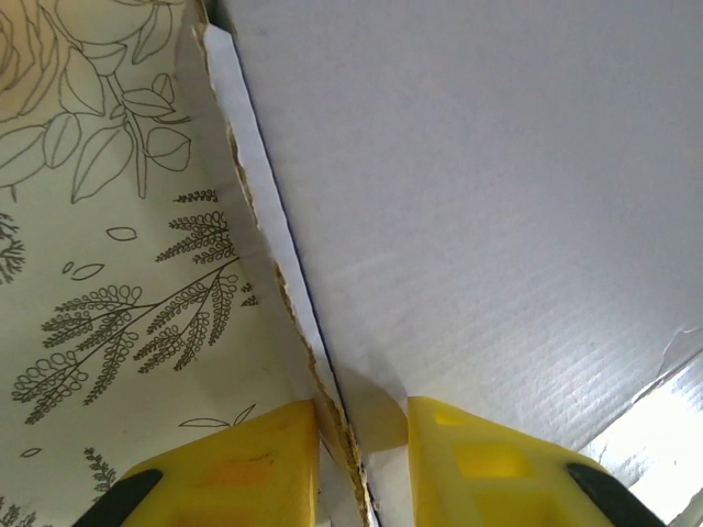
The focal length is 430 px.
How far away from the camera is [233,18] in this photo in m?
0.09

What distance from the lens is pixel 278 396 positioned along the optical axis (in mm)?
112

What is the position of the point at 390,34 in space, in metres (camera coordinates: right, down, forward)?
(0.009, -0.061, 0.112)

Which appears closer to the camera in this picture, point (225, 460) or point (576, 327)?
point (225, 460)

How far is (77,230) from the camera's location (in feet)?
0.28

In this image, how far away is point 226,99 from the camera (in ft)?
0.31

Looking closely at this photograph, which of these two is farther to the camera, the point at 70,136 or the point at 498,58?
the point at 498,58

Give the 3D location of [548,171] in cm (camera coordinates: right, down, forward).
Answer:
(6.5, -3.1, 14.4)

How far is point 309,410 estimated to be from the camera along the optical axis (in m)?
0.09

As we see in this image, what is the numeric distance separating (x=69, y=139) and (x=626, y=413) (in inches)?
8.40

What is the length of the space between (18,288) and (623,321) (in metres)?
0.20

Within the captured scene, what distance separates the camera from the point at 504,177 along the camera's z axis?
134mm

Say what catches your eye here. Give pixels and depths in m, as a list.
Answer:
- wide panel [472,198]: 0.129 m

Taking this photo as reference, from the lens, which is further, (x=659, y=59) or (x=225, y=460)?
(x=659, y=59)

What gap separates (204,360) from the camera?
4.02 inches

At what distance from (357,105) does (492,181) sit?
0.05m

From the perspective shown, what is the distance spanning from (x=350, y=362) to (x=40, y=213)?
0.07 m

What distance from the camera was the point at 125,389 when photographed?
0.312ft
